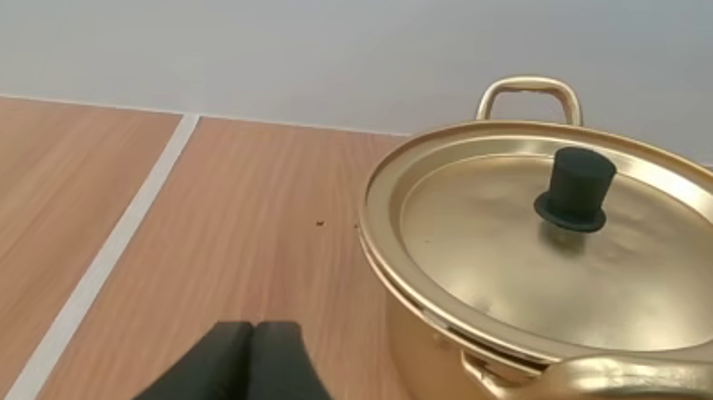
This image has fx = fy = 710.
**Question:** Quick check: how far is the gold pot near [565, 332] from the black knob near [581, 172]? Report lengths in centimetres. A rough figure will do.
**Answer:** around 6 centimetres

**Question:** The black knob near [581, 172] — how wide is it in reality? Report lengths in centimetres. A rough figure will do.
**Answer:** around 2 centimetres

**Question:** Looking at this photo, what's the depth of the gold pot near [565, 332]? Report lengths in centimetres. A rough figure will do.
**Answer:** around 23 centimetres

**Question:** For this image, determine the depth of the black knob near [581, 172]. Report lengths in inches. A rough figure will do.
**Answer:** around 10 inches

